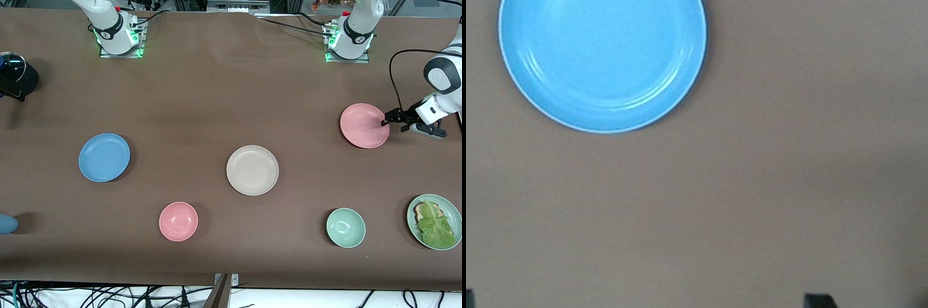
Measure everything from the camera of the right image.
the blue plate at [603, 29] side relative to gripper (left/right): Left.
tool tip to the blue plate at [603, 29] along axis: 40 centimeters.
